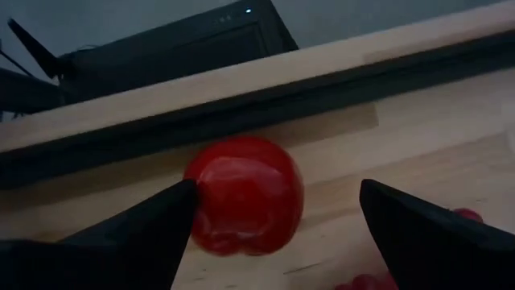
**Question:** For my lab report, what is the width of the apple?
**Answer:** 4.5 cm.

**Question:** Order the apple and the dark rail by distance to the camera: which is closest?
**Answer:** The apple.

